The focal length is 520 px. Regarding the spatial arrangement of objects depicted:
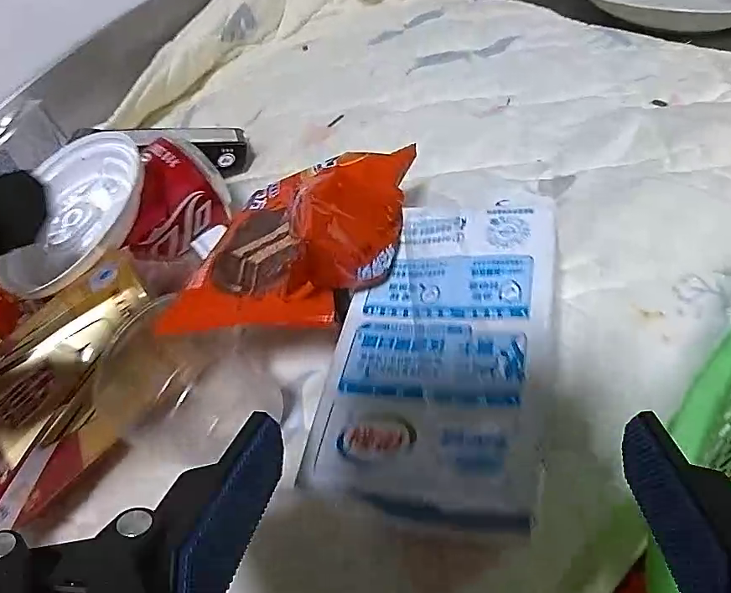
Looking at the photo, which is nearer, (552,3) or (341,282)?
(341,282)

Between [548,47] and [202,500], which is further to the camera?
[548,47]

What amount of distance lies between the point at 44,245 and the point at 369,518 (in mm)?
199

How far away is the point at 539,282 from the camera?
148mm

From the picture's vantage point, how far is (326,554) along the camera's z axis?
0.515 feet

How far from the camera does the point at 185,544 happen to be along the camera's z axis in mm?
74

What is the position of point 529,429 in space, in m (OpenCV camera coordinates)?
(0.040, 0.034, 0.122)

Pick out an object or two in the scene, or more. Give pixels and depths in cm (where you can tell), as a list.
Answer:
- bottle (207, 389)
- red cola can (132, 208): 21.4 cm
- blue-and-white milk carton (450, 351): 14.4 cm
- wrapper (308, 241): 15.9 cm

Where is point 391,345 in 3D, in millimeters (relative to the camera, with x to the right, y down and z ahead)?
(7, 14, 152)

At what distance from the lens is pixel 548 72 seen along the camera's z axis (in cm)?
30.3

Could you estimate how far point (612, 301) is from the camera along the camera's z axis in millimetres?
181

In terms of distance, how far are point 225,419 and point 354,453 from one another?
91 mm

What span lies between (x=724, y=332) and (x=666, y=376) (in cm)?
5.0

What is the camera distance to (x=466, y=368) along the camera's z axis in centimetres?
13.9

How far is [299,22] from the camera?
50.4cm

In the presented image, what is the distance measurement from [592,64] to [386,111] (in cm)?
14.4

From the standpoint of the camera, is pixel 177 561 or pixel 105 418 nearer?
pixel 177 561

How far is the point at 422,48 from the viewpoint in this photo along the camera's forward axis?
0.381 metres
